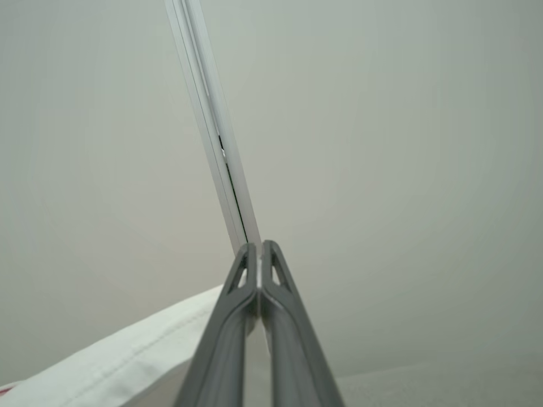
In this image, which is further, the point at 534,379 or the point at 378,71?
the point at 378,71

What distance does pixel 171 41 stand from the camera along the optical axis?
2.029 ft

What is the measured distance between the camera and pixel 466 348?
2.118 feet

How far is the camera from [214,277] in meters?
0.658

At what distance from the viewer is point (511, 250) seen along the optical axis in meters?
0.630

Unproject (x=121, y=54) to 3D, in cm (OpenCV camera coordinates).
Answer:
(-33.7, -33.5, 62.3)

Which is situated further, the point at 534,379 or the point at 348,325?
the point at 348,325

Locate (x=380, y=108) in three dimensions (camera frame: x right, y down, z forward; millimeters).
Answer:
(229, -202, 618)

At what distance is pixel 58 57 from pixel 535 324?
1.273m

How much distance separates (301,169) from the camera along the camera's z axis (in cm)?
63.7

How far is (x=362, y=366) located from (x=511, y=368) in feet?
1.257

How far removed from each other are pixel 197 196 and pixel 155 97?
0.241 m

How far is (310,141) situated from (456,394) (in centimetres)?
49.9

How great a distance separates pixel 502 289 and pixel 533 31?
54.7 centimetres

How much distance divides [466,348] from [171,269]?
2.407ft

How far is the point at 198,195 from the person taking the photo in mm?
647

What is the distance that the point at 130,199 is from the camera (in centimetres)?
65.1

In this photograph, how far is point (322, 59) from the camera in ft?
2.008

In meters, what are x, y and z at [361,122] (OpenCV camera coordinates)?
(0.190, -0.174, 0.623)

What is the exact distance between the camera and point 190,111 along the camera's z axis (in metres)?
0.633
